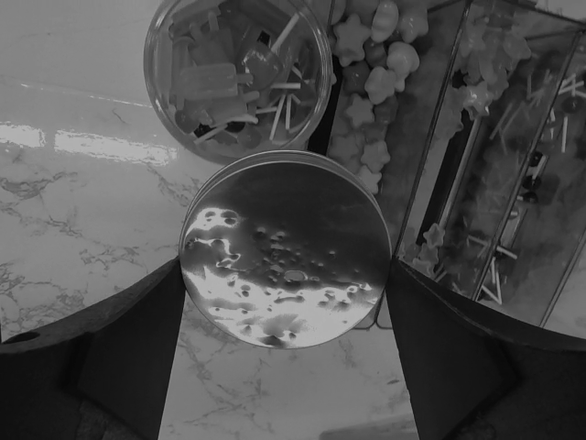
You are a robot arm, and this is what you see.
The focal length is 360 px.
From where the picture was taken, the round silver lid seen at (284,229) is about 5.1 inches away.
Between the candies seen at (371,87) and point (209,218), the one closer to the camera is point (209,218).
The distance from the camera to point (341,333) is 5.8 inches.
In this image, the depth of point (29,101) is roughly 9.0 inches.
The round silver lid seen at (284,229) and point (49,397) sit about 3.3 inches from each other.
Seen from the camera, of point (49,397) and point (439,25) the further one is point (439,25).
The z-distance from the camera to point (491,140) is 11.4 inches.
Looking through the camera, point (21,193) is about 9.7 inches away.
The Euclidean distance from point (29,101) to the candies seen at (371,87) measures 8.8 inches.
